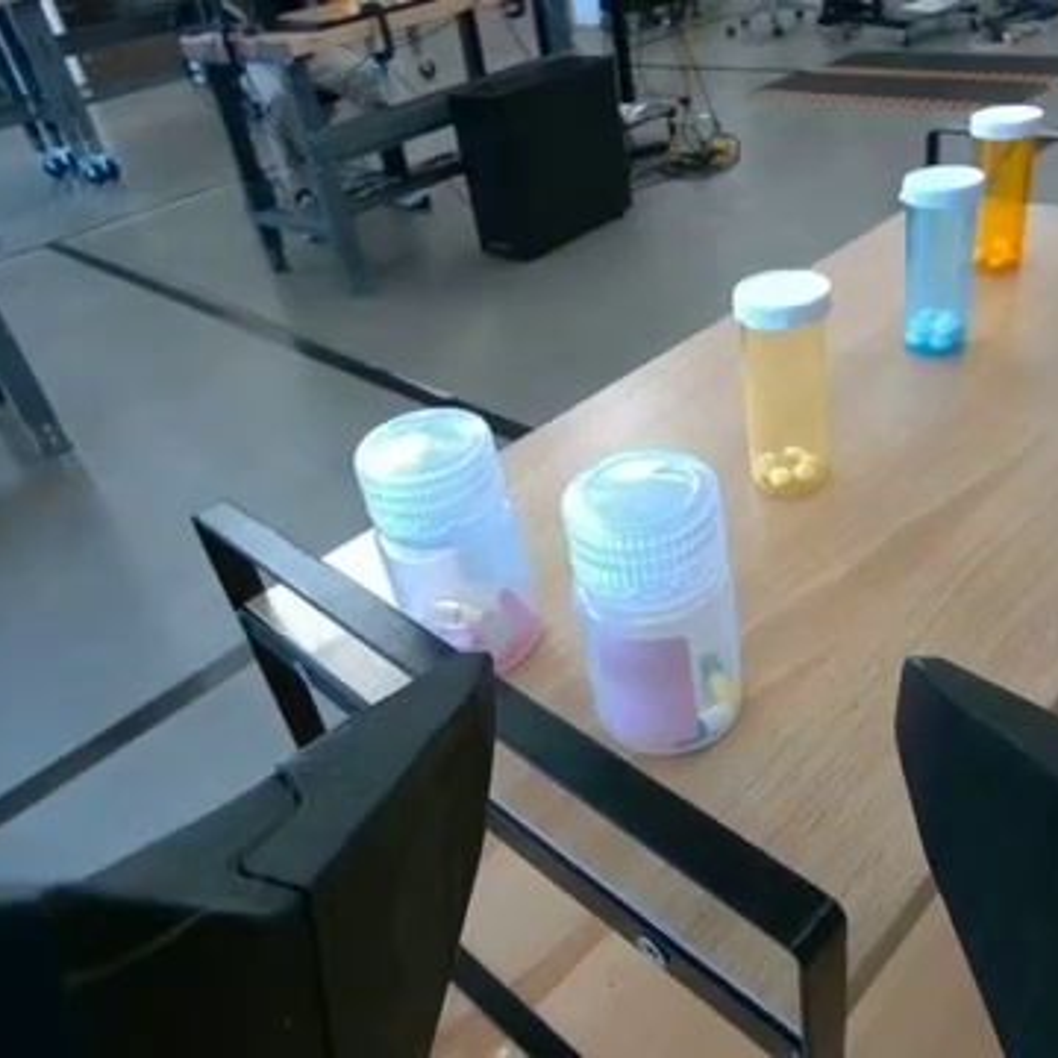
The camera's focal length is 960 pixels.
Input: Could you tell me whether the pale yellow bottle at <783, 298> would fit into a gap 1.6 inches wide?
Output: yes
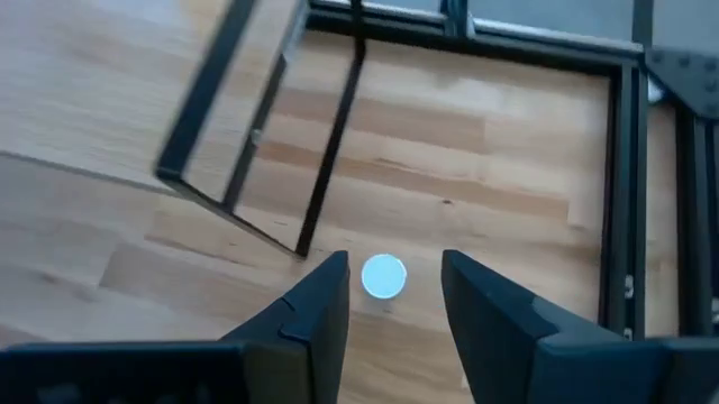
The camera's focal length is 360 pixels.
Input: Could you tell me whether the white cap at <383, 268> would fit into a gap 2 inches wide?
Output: yes
